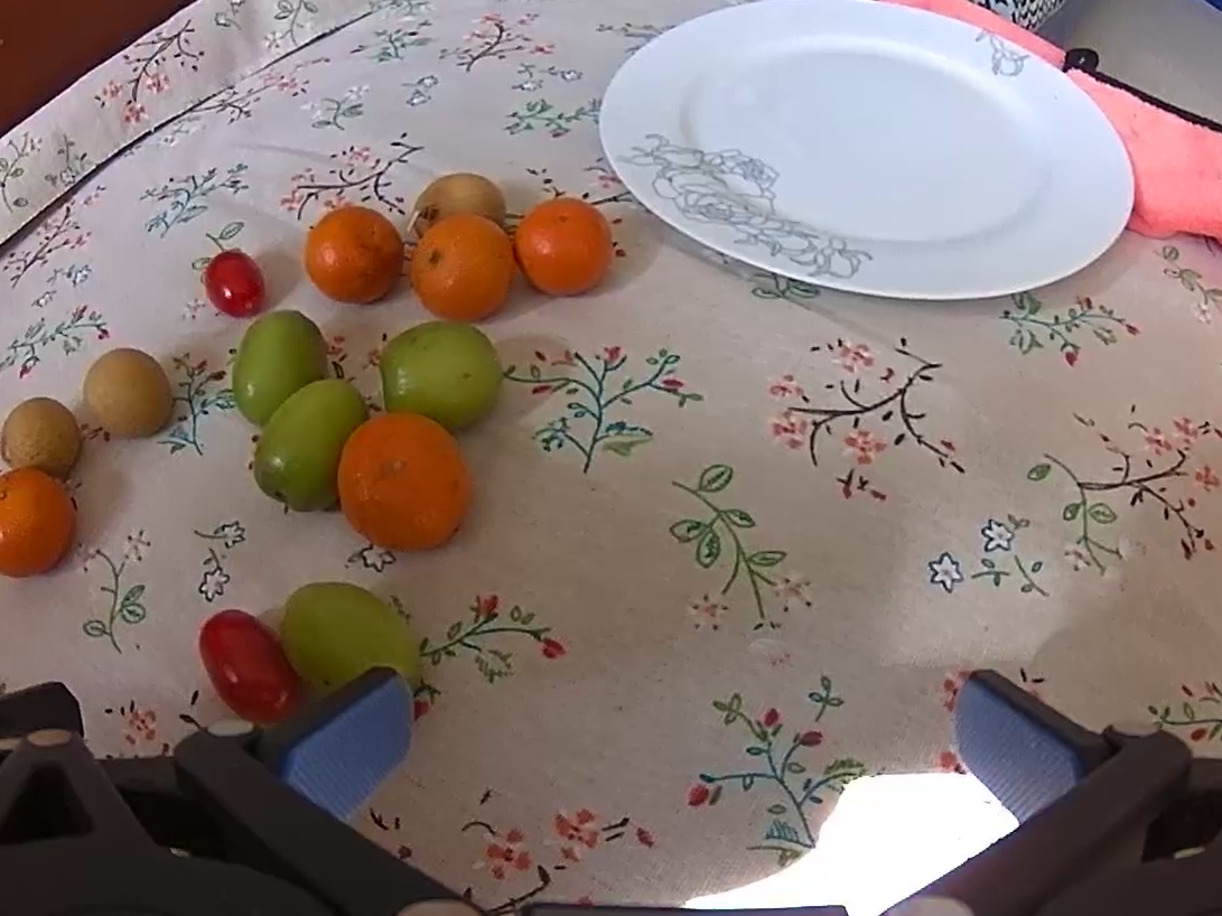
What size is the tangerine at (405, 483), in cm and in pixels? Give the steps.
Physical span ≈ 3.4 cm
Opposite edges: (405, 413), (405, 551)
Span in the image = 551 − 413 = 138 px
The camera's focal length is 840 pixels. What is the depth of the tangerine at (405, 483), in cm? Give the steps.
Depth = focal length × physical span ÷ span in the image = 840 × 3.4 ÷ 138 = 20.7 cm
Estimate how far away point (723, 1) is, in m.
0.399
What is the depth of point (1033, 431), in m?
0.236
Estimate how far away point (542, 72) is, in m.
0.339
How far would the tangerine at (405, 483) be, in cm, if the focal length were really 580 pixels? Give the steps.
Depth = focal length × physical span ÷ span in the image = 580 × 3.4 ÷ 138 = 14.3 cm
